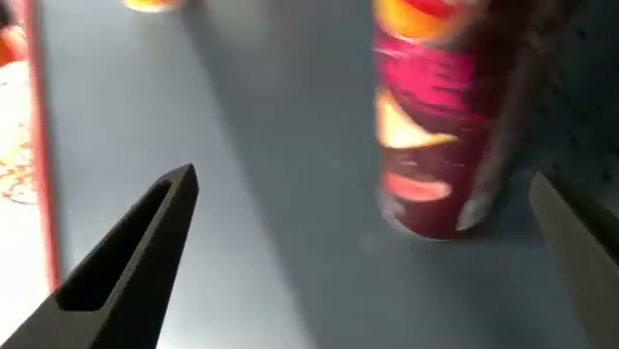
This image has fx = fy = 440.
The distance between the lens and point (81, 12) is 447 mm.
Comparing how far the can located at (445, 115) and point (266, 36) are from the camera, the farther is point (266, 36).
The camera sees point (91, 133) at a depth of 352 mm.
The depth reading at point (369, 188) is 286 mm.
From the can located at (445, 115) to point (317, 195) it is 143 mm.
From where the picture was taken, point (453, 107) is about 154 mm away.
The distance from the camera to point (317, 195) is 290 mm.
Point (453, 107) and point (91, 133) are 296 mm apart.
